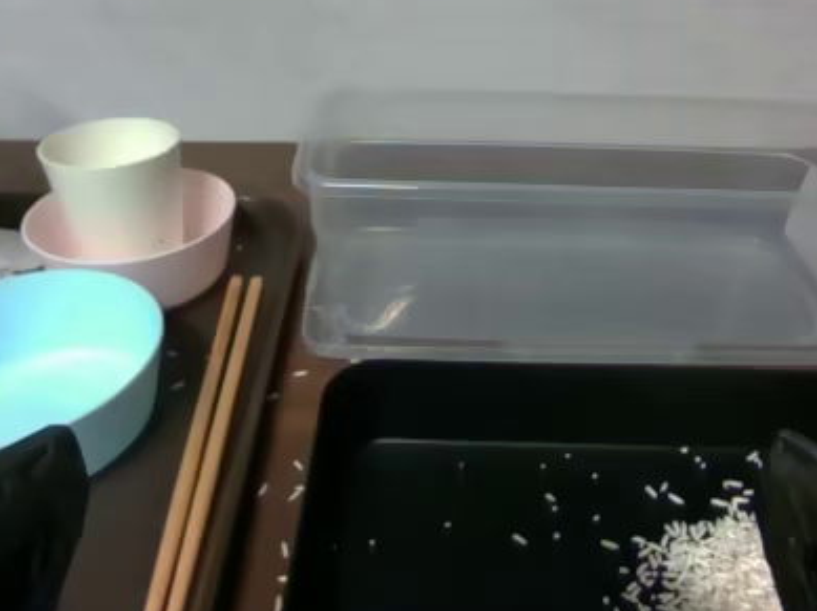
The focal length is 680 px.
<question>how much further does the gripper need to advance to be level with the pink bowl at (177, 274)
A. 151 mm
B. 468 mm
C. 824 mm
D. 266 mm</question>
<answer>D</answer>
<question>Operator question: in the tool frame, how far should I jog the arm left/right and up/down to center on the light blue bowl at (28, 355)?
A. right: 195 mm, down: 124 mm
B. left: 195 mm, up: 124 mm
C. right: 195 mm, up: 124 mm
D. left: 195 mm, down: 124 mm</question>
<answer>D</answer>
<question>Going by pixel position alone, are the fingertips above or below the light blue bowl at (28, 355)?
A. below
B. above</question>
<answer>A</answer>
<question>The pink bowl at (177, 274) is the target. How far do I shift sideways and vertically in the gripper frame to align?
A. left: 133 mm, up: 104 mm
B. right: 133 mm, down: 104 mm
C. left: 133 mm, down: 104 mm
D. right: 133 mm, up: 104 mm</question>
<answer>C</answer>
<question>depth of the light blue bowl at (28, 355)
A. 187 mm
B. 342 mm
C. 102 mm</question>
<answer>B</answer>
